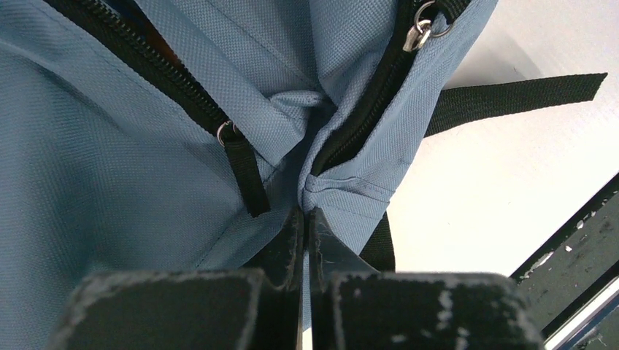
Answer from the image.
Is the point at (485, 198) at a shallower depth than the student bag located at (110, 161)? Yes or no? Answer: no
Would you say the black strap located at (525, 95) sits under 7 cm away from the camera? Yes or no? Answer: no
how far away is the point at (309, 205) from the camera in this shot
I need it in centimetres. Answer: 14.0 cm
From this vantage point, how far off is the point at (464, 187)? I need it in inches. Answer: 8.1 in
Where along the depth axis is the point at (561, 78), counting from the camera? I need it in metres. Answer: 0.176 m
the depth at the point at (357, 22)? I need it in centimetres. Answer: 11.9 cm
